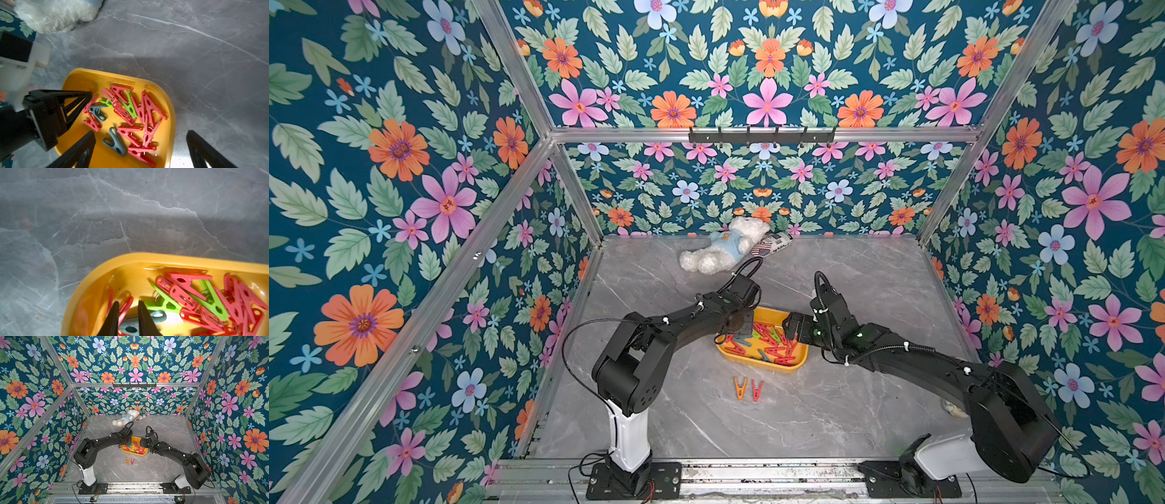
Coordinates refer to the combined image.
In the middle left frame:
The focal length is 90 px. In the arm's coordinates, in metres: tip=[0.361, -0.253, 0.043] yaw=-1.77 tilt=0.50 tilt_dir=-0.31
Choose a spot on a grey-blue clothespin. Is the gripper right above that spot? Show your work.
Grey-blue clothespin: at (130, 328)
Going straight down, the gripper lands at: (129, 297)
Offset right in the image ≈ 0.002 m
Offset up in the image ≈ -0.035 m
Image right, in the arm's axes = (cos(yaw), sin(yaw)) = (cos(-1.77), sin(-1.77)) = (-0.198, -0.980)
Image up, in the arm's axes = (-sin(yaw), cos(yaw)) = (0.980, -0.198)
Move = offset right × image right + offset up × image up = 0.002 × (-0.198, -0.980) + (-0.035) × (0.980, -0.198) = (-0.035, 0.005) m
New position = tip + move = (0.361, -0.253) + (-0.035, 0.005) = (0.326, -0.248) m
Length of the move = √((-0.035)² + 0.005²) = 0.035 m
Lined up (within 0.02 m)? 0.035 ≥ 0.02, so no
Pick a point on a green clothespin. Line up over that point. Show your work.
Green clothespin: at (164, 304)
Going straight down, the gripper lands at: (129, 297)
Offset right in the image ≈ 0.040 m
Offset up in the image ≈ -0.005 m
Image right, in the arm's axes = (cos(yaw), sin(yaw)) = (cos(-1.77), sin(-1.77)) = (-0.198, -0.980)
Image up, in the arm's axes = (-sin(yaw), cos(yaw)) = (0.980, -0.198)
Move = offset right × image right + offset up × image up = 0.040 × (-0.198, -0.980) + (-0.005) × (0.980, -0.198) = (-0.013, -0.038) m
New position = tip + move = (0.361, -0.253) + (-0.013, -0.038) = (0.348, -0.291) m
Length of the move = √((-0.013)² + (-0.038)²) = 0.040 m
Lined up before the move (within 0.02 m)? 0.040 ≥ 0.02, so no
